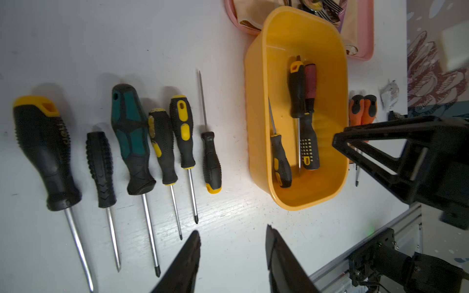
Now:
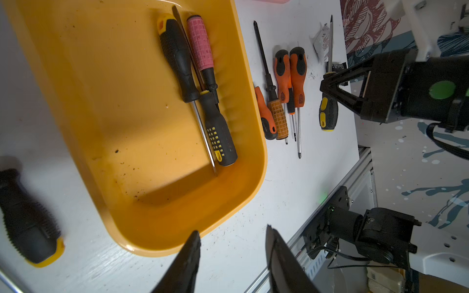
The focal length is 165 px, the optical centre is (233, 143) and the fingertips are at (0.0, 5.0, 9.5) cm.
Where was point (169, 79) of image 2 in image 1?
[286, 100]
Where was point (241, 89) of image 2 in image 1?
[332, 117]
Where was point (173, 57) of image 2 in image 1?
[293, 88]
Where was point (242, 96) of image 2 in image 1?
[331, 122]
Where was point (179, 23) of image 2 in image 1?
[303, 67]
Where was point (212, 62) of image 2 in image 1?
[315, 95]
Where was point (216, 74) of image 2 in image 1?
[315, 103]
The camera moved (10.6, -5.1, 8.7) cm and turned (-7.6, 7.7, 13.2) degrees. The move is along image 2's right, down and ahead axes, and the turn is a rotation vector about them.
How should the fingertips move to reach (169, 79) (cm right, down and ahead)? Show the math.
Match in image 1: (286, 100)
Lens distortion: small
Corrected for the turn = (286, 100) rotated by (7.6, -7.7, -13.2) degrees = (251, 69)
Shift in x = 251 - 169 = 82 px
Pixels from centre = 251 - 233 = 18 px
Depth = (focal length * move right - pixels from centre * move ahead) / shift = (165 * 10.6 - 18 * 8.7) / 82 = (1749 - 156.6) / 82 = 1592.4 / 82 = 19.4 cm
Right of the camera ~ -7.5 cm
Down from the camera ~ -7.1 cm
From the fingertips = (right, down, depth) - fingertips = (-7.5, -7.1, 19.4) - (0.0, 5.0, 9.5) = (-7.5, -12.1, 9.9) cm
Between the fingers? no
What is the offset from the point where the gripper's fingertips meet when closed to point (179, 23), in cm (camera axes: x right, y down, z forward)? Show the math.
Match in image 1: (303, 67)
Lens distortion: small
Corrected for the turn = (303, 67) rotated by (7.6, -7.7, -13.2) degrees = (261, 30)
Shift in x = 261 - 179 = 82 px
Pixels from centre = 261 - 233 = 28 px
Depth = (focal length * move right - pixels from centre * move ahead) / shift = (165 * 10.6 - 28 * 8.7) / 82 = (1749 - 243.6) / 82 = 1505.4 / 82 = 18.4 cm
Right of the camera ~ -6.1 cm
Down from the camera ~ -12.6 cm
From the fingertips = (right, down, depth) - fingertips = (-6.1, -12.6, 18.4) - (0.0, 5.0, 9.5) = (-6.1, -17.6, 8.9) cm
Between the fingers? no
